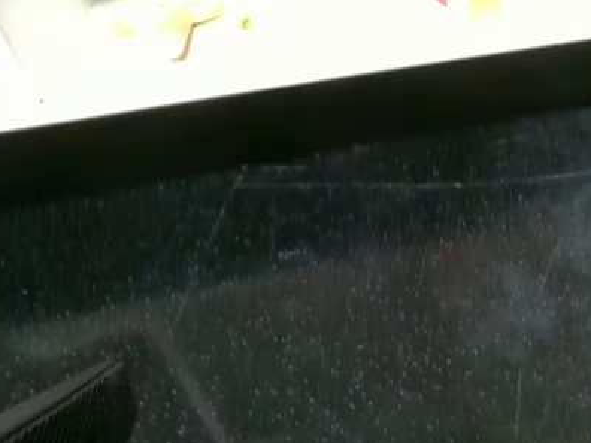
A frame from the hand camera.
[request] Check whether the distance from the camera to point <432, 384> is below 30 cm. Return a boolean.
[reply] true
[request] How far does the camera sit from point <70, 393>?
[reply] about 8.7 cm
[request] What's the depth of point <503, 45> in this frame?
[reply] about 28.4 cm
[request] For this image, is the camera closer to point <281, 340> or not, when compared with point <151, 23>? Return a boolean.
[reply] true
[request] distance from camera to point <54, 318>?
[reply] about 28.3 cm
[request] Taking depth into account, what's the distance between point <54, 318> and point <70, 393>?
[reply] about 21.8 cm
